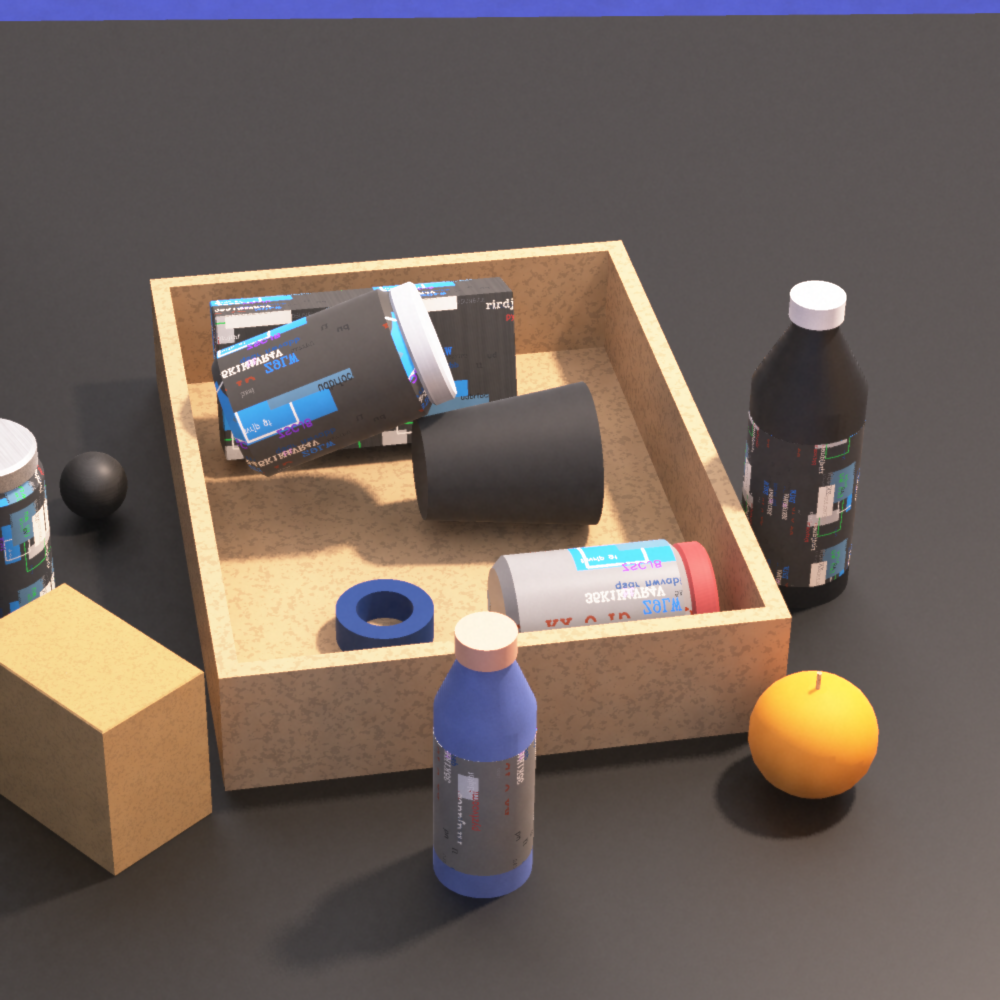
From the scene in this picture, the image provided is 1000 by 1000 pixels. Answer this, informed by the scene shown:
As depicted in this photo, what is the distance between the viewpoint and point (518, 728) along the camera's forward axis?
1.331 metres

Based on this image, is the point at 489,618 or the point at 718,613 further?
the point at 718,613

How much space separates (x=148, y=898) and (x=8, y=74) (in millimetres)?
925

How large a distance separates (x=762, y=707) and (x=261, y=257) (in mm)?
617

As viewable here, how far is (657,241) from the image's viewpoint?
1.926 meters

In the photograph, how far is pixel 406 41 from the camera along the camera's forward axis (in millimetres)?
2176

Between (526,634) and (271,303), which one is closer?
(526,634)

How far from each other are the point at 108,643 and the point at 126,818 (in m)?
0.088

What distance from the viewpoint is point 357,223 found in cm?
194.0

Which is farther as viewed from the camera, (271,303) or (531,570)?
(271,303)

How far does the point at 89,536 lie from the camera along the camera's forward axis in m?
1.632

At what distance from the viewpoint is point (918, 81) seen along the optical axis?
213.3 centimetres

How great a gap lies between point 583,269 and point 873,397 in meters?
0.201

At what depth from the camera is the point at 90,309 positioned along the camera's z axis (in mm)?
1841

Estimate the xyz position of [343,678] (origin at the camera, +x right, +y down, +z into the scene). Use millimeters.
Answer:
(-80, 91, 1421)

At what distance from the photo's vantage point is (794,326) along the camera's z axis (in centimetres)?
150.9

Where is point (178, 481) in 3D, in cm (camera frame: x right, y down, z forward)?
(-18.7, -1.1, 161.8)
